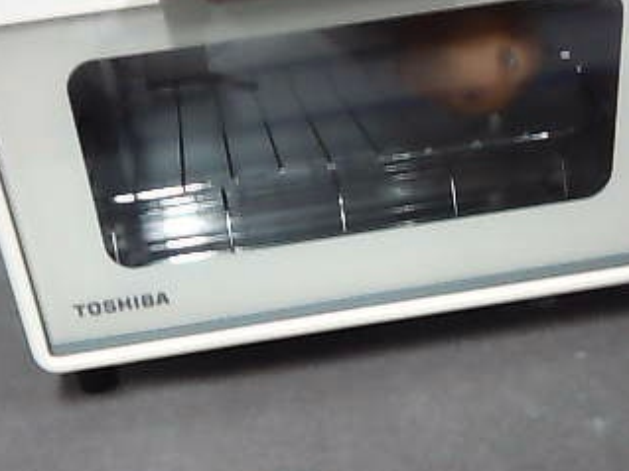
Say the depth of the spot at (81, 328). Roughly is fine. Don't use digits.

thirty-nine centimetres

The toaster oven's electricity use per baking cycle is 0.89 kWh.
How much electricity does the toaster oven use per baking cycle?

0.89 kWh

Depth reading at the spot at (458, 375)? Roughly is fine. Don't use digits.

forty-one centimetres

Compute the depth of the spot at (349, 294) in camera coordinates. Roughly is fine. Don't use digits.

forty centimetres

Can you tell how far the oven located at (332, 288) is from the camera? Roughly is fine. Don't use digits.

forty centimetres

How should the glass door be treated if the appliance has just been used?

Avoid touching the hot glass.

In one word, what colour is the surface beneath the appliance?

Grey

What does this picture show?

A pale Toshiba toaster oven with a dark glass window stands on a grey surface, with a wire rack visible inside and a blurry orange-brown shape showing in the glass.

